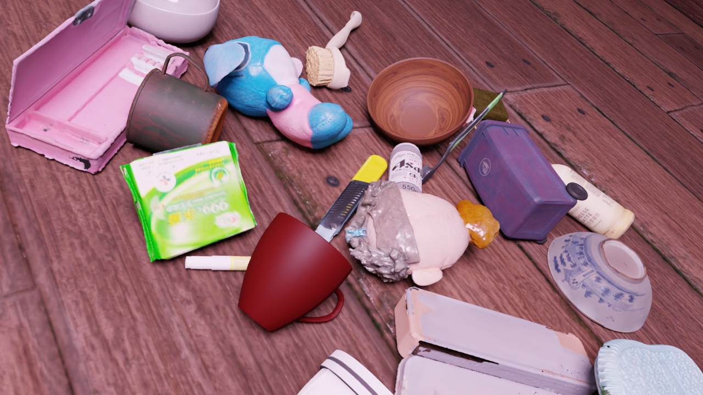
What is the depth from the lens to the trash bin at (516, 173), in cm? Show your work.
Opposite edges: (477, 126), (550, 231)
Physical span across the view ≈ 17.6 cm
Span in the image = sqrt((550 - 477)^2 + (231 - 126)^2) = 128 px
Focal length ≈ 500 px
Depth = focal length * physical span / span in the image = 500 * 17.6 / 128 = 68.8 cm
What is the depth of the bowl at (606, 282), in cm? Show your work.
Opposite edges: (549, 244), (649, 311)
Physical span across the view ≈ 15.8 cm
Span in the image = sqrt((649 - 549)^2 + (311 - 244)^2) = 120 px
Depth = focal length * physical span / span in the image = 500 * 15.8 / 120 = 65.8 cm
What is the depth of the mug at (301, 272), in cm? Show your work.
Opposite edges: (323, 237), (267, 330)
Physical span across the view ≈ 10.0 cm
Span in the image = sqrt((323 - 267)^2 + (330 - 237)^2) = 109 px
Depth = focal length * physical span / span in the image = 500 * 10.0 / 109 = 45.9 cm
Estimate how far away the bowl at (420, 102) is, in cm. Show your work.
Opposite edges: (366, 101), (473, 101)
Physical span across the view ≈ 15.4 cm
Span in the image = 473 - 366 = 107 px
Depth = focal length * physical span / span in the image = 500 * 15.4 / 107 = 72.0 cm
